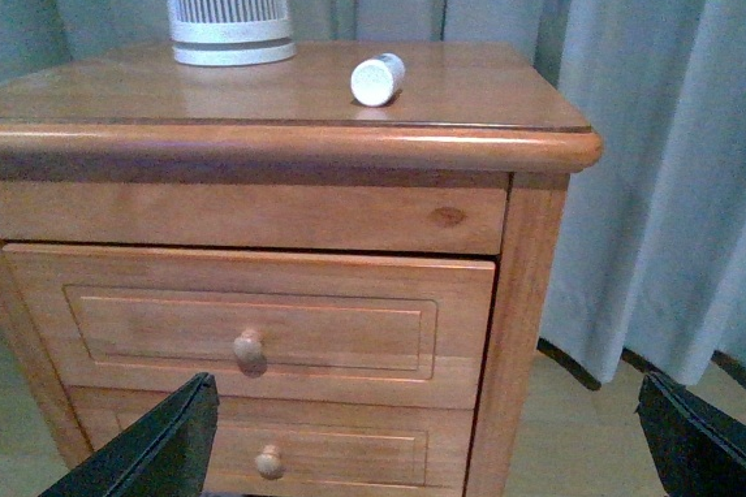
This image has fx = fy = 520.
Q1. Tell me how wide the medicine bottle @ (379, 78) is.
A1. ~1.2 inches

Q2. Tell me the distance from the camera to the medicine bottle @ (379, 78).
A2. ~13.9 inches

